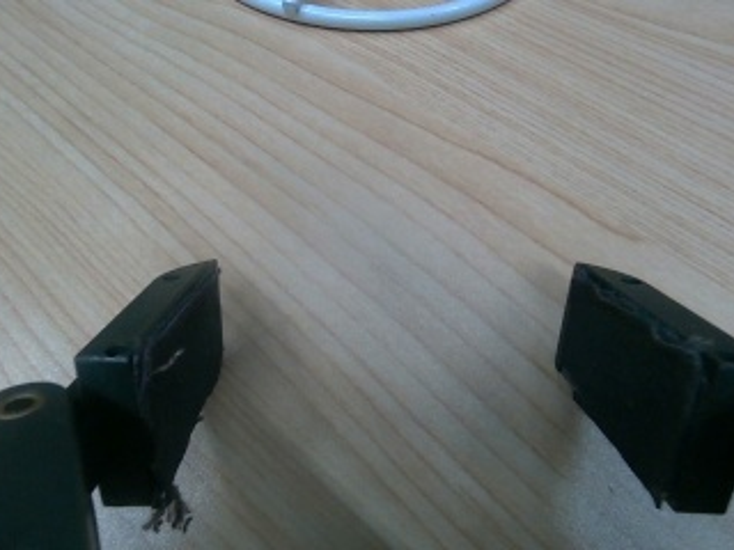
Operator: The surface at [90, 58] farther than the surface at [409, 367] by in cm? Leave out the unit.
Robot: 4.1
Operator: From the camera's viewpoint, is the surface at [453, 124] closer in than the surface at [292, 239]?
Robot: No.
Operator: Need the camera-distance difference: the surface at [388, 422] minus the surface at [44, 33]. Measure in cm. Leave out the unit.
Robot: -5.4
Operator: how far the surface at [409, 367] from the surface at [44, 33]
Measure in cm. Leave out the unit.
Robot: 16.2
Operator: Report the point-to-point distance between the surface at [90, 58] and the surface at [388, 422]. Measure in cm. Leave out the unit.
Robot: 14.3
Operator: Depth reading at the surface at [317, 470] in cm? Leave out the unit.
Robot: 10.0
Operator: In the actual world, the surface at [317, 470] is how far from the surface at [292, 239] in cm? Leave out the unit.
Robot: 5.6
